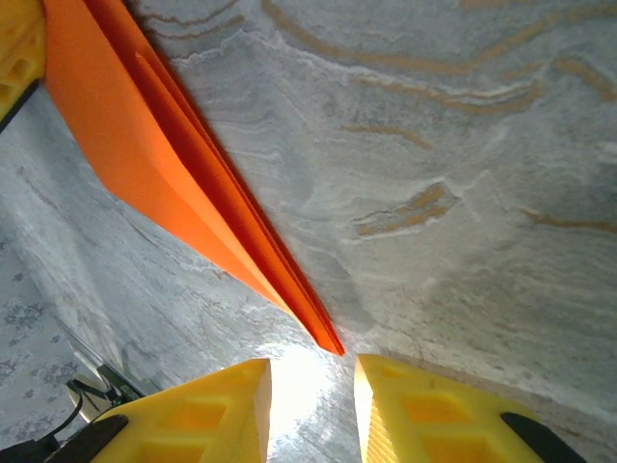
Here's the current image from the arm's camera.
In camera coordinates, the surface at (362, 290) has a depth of 91 millimetres.
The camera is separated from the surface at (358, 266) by 88 millimetres.
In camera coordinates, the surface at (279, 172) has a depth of 92 millimetres.
